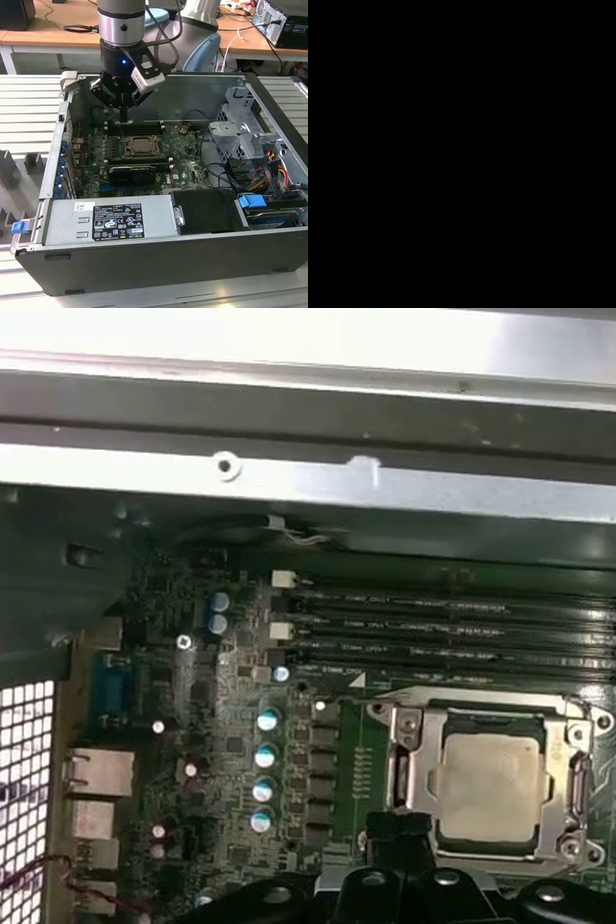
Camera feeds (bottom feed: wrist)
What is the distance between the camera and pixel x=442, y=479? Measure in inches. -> Pixel x=442, y=479 sits about 3.8 in away.
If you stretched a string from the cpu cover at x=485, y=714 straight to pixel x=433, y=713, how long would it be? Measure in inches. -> Roughly 0.9 in in a straight line.
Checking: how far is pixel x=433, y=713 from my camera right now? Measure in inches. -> 9.2 in or so.
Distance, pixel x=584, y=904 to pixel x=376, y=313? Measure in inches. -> Roughly 10.1 in in a straight line.
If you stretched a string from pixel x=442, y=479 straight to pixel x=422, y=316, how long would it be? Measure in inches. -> Roughly 8.3 in.
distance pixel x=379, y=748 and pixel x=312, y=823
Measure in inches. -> That's roughly 1.6 in.
